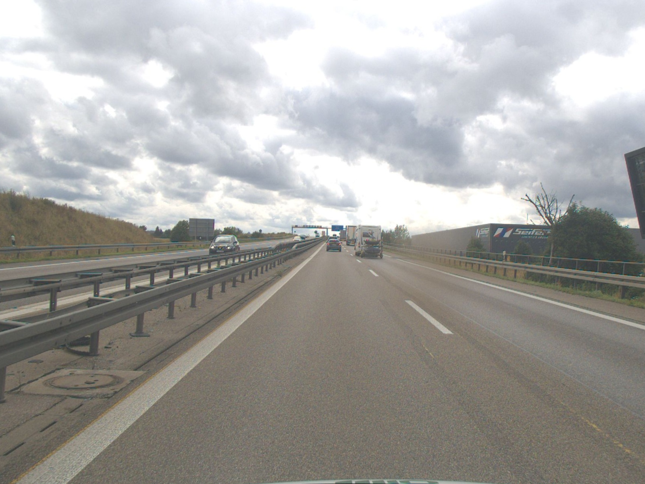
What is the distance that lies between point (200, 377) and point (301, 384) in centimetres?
116

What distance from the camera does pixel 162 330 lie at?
10905 millimetres

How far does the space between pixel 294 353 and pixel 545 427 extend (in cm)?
410

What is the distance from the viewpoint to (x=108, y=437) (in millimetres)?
5055

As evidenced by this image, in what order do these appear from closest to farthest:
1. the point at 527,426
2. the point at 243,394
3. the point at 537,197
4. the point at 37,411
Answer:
the point at 527,426
the point at 37,411
the point at 243,394
the point at 537,197

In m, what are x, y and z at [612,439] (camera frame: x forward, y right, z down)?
(5.03, 2.28, 1.48)

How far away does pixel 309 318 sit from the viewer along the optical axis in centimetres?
1274

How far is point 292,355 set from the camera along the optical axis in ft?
27.9

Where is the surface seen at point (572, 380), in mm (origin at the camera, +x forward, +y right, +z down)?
(7058, 2753, 1459)

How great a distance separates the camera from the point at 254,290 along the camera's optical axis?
64.6 ft

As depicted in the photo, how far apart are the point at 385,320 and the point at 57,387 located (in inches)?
275

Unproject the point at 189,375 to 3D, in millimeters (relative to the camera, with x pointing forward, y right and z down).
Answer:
(7389, -1490, 1426)

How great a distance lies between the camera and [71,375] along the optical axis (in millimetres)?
7203

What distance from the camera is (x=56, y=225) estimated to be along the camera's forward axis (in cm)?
6537

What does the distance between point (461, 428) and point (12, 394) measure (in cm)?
422

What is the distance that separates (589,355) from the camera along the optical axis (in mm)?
8877

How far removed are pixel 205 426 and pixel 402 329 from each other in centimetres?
613

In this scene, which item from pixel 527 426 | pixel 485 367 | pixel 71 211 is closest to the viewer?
pixel 527 426

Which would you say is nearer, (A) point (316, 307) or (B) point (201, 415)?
(B) point (201, 415)

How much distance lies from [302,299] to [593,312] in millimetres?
6942

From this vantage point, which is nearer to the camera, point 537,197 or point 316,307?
point 316,307

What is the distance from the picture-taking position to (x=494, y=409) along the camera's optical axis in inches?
232

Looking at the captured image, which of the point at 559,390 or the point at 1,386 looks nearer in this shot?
the point at 1,386
